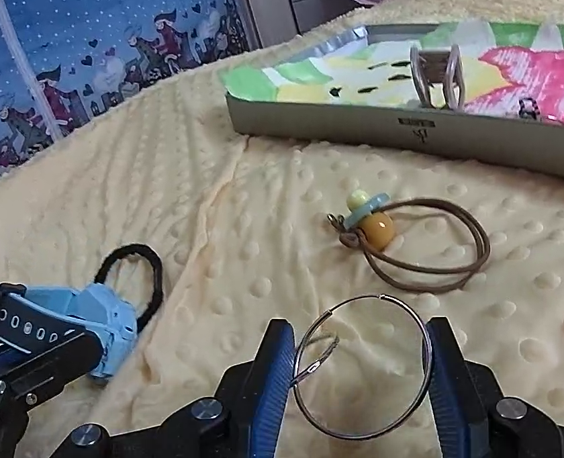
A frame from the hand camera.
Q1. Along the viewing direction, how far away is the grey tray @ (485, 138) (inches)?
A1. 8.1 in

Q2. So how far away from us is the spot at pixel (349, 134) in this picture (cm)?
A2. 26.8 cm

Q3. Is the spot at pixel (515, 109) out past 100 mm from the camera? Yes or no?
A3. yes

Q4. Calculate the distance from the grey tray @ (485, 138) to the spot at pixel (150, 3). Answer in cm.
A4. 103.9 cm

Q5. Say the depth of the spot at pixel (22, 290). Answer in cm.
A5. 14.7 cm

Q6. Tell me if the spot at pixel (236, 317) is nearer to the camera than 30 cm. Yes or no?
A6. yes

